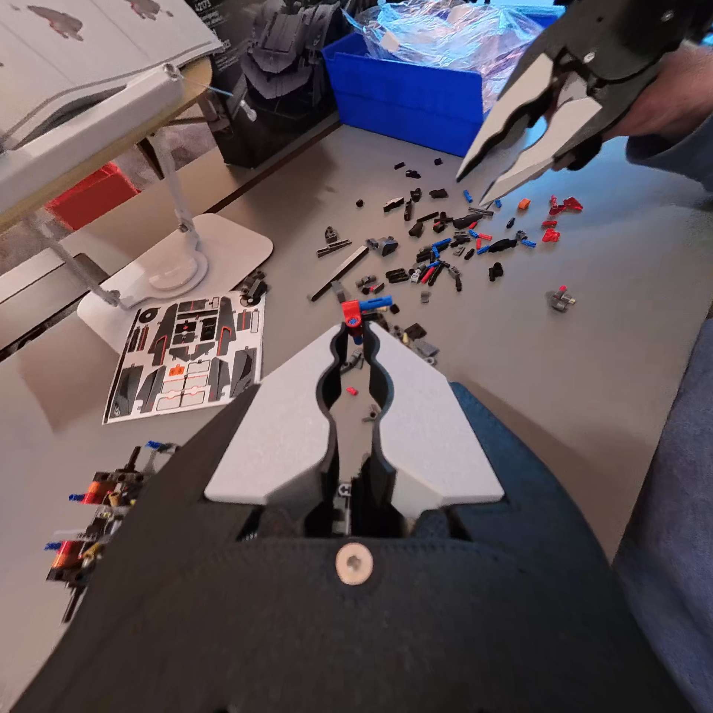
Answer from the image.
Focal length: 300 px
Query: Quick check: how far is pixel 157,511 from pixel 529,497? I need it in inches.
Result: 3.0
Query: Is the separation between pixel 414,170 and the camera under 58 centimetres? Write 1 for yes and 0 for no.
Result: 1
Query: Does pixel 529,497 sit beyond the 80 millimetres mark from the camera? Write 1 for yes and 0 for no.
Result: 0
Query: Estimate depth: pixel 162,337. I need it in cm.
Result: 34.0
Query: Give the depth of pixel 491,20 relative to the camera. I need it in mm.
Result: 412
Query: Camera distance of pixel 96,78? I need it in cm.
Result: 23.4
